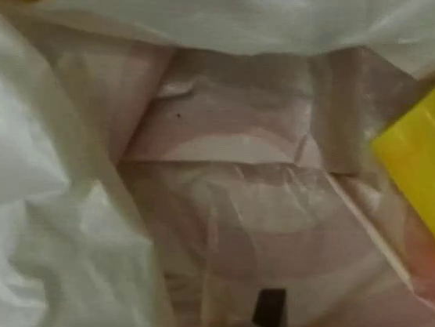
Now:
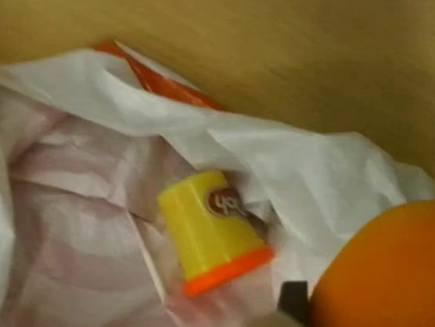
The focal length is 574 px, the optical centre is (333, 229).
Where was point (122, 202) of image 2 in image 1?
[316, 162]
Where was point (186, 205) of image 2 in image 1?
[427, 147]
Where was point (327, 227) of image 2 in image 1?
out of view
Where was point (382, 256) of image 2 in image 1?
out of view
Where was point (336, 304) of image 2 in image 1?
moved
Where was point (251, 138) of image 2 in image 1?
out of view
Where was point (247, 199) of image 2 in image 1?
out of view
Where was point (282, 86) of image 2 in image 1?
out of view
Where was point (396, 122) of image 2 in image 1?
out of view
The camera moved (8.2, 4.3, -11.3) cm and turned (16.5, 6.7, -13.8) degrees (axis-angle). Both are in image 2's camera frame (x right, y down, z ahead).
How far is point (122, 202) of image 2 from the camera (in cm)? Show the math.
Same point in image 1: (316, 162)
Lens distortion: small
Corrected for the turn = (316, 162) rotated by (-16.5, -6.7, 13.8) degrees = (245, 317)
Disparity in x = 245 - 122 = 123 px
Pixels from centre = 245 - 333 = -88 px
Depth = (focal length * move right - pixels from centre * move ahead) / disparity = (574 * 8.2 - (-88) * (-11.3)) / 123 = (4706.8 - 994.4) / 123 = 3712.4 / 123 = 30.2 cm
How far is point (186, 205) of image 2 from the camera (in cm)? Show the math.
Same point in image 1: (427, 147)
Lens distortion: small
Corrected for the turn = (427, 147) rotated by (-16.5, -6.7, 13.8) degrees = (356, 329)
Disparity in x = 356 - 186 = 170 px
Pixels from centre = 356 - 333 = 23 px
Depth = (focal length * move right - pixels from centre * move ahead) / disparity = (574 * 8.2 - 23 * (-11.3)) / 170 = (4706.8 - (-259.9)) / 170 = 4966.7 / 170 = 29.2 cm
